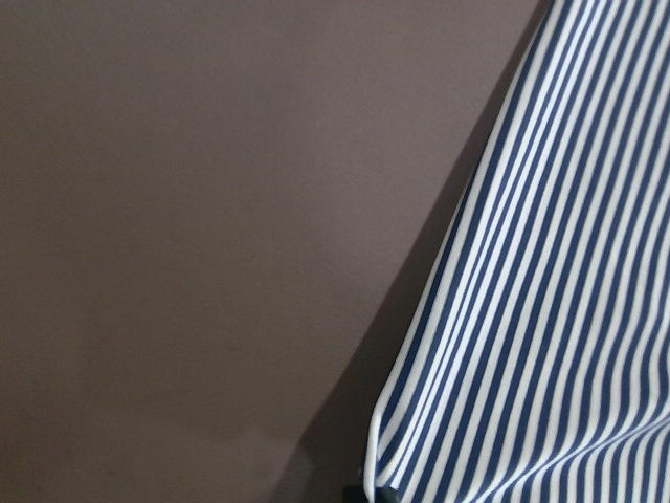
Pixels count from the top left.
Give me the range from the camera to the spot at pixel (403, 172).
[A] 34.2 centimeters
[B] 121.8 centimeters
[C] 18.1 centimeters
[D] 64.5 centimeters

[C]

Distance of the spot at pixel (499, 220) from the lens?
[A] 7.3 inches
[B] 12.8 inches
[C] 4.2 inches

[A]

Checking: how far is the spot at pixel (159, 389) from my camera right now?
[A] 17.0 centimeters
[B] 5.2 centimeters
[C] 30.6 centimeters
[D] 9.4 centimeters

[A]

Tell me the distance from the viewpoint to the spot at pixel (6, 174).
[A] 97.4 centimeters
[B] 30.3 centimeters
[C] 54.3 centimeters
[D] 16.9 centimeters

[D]

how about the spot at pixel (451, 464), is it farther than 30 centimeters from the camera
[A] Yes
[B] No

[B]

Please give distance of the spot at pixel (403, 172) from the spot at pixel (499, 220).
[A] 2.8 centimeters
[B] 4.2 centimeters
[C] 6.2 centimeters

[B]

